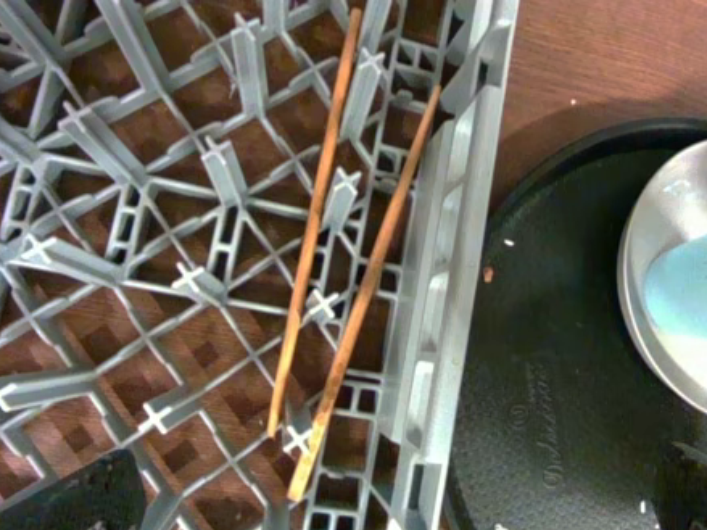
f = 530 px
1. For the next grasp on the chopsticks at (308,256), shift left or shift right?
The lateral correction needed for the chopsticks at (308,256) is to the left.
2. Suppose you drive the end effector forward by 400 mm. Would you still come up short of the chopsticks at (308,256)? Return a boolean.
false
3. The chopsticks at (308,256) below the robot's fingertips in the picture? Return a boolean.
False.
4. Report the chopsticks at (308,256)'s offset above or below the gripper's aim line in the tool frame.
The gripper's vertical error to the chopsticks at (308,256), expressed in its own frame, is 33 mm down.
